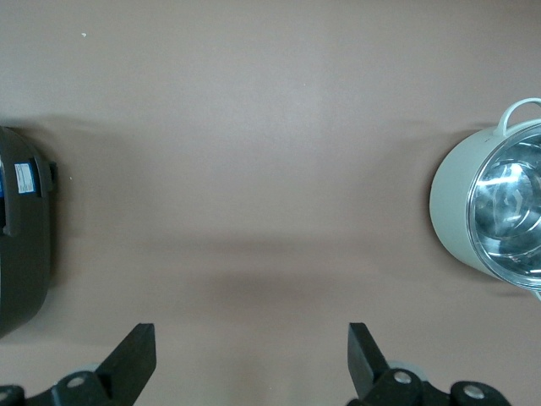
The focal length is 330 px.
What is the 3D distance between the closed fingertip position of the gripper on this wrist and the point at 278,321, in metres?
0.475

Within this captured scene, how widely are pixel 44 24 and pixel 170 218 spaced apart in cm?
38.6

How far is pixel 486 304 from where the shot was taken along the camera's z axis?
60.5cm

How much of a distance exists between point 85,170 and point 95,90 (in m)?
0.139

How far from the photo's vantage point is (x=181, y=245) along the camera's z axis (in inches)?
23.46

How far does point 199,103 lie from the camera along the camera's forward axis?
1.842 ft

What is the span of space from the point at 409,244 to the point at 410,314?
0.133 metres

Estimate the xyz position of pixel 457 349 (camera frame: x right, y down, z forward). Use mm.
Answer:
(351, 272, 617)

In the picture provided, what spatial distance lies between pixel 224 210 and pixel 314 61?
299mm

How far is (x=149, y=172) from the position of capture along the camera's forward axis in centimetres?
57.9

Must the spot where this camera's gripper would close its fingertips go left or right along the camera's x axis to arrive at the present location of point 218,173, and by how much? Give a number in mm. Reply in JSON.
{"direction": "left", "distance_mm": 86}

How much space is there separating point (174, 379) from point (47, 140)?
0.500 metres

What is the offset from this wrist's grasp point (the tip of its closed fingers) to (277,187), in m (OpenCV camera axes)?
(0.018, -0.096, 0.415)

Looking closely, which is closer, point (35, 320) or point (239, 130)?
point (239, 130)

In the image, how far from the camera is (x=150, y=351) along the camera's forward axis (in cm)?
14.8

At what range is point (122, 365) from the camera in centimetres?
11.7

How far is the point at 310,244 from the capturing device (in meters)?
0.593

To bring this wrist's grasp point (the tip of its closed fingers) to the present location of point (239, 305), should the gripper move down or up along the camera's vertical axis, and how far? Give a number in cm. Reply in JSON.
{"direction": "down", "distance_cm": 12.2}

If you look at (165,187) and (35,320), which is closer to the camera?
(165,187)

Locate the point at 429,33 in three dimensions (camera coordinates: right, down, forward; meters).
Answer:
(0.262, -0.290, 0.543)

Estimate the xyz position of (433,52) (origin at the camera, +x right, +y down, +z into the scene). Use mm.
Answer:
(269, -259, 547)

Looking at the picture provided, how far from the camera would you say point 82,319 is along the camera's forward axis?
61.8 cm

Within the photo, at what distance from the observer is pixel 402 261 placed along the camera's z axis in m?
0.596

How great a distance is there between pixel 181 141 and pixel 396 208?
397 millimetres

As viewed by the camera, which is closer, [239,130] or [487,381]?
[239,130]
